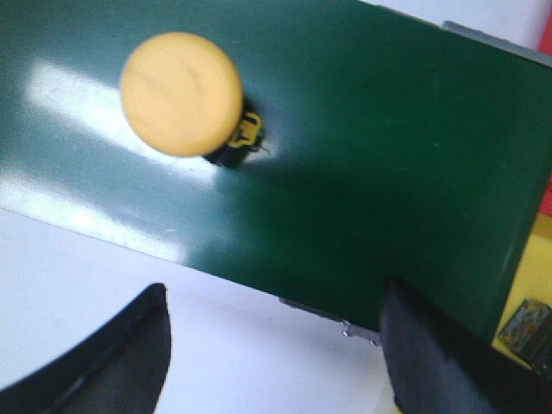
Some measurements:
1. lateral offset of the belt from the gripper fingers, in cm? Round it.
right 4 centimetres
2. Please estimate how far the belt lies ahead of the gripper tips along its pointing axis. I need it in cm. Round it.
10 centimetres
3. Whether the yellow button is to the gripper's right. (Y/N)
N
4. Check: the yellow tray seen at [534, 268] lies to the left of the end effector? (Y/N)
N
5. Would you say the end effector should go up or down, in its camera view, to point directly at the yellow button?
up
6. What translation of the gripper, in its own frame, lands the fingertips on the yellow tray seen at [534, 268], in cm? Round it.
right 17 centimetres, then down 7 centimetres, then forward 15 centimetres
